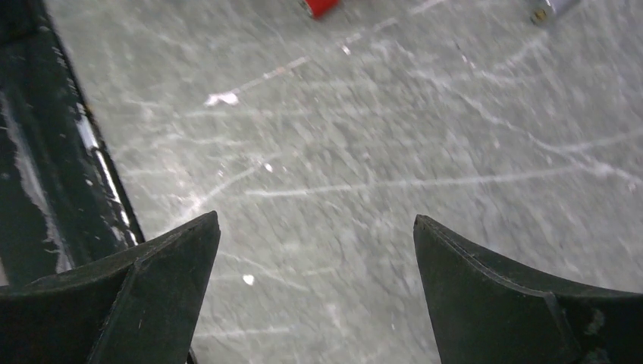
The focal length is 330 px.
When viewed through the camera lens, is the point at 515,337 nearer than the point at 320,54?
Yes

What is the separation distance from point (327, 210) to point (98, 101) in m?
0.252

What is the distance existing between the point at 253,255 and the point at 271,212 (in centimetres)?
4.4

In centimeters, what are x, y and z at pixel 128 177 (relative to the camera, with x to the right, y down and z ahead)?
(-19.2, -0.3, 31.6)

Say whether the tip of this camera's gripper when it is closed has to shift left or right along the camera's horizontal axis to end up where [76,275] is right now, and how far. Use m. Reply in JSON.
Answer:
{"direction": "left", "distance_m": 0.055}

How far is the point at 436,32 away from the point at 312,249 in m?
0.253

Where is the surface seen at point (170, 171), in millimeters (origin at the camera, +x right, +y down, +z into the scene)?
(-151, -9, 317)

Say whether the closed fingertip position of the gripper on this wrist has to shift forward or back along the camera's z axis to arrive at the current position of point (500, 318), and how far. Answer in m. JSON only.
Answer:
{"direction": "back", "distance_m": 0.076}

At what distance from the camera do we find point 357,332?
0.303m

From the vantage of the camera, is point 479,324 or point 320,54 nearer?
point 479,324

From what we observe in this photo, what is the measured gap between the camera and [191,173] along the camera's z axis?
12.48 inches

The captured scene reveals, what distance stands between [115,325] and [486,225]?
0.314 m

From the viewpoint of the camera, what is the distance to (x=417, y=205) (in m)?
0.317

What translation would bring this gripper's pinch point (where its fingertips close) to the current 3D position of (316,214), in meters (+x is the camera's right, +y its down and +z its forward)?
(-0.005, 0.013, 0.165)

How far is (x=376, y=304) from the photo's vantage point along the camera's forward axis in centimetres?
30.6

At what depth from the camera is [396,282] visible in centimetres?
30.9

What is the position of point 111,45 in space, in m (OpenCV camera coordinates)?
(-0.220, -0.137, 0.331)

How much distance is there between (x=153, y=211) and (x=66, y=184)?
3.50 inches

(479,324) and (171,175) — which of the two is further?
(171,175)

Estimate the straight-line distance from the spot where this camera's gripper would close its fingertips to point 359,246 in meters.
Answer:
0.172

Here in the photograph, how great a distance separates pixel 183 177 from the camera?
31.6cm

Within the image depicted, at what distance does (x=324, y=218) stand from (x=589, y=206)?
0.858ft

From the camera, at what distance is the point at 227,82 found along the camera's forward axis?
0.328 metres

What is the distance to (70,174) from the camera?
1.030 feet

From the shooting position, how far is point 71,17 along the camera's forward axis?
0.334 metres
